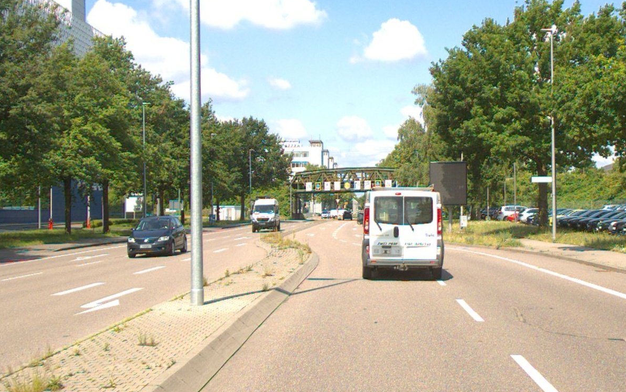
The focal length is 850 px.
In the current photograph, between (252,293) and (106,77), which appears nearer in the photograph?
(252,293)

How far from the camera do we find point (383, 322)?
38.7 ft

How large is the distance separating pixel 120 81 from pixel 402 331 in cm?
6235

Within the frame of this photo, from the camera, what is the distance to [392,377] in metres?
7.99

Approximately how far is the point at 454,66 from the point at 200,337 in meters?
41.1

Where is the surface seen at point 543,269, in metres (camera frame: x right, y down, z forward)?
(6.50, 1.97, 23.65)

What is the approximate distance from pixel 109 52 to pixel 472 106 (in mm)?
36031

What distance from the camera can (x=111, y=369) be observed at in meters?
7.51

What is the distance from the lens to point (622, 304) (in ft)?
46.9

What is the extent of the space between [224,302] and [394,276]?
8.37 m

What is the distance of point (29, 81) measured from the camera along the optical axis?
1875 inches

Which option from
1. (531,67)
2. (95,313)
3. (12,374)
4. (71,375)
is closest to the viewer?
(71,375)

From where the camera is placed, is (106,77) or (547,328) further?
(106,77)

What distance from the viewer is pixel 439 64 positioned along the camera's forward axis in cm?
5131

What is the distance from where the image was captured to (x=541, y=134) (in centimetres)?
4799

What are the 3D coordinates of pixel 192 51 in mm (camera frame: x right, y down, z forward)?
(-1722, -1972, 12462)

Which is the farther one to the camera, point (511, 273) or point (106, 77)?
point (106, 77)

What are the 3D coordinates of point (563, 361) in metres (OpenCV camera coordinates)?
(2.69, 1.69, 8.94)

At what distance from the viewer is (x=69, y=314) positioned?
1408 centimetres

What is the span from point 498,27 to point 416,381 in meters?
47.7

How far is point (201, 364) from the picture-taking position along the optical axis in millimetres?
7949

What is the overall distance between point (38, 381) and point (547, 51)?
44228mm

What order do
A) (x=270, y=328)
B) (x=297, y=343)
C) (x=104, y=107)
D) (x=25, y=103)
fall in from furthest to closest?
(x=104, y=107), (x=25, y=103), (x=270, y=328), (x=297, y=343)
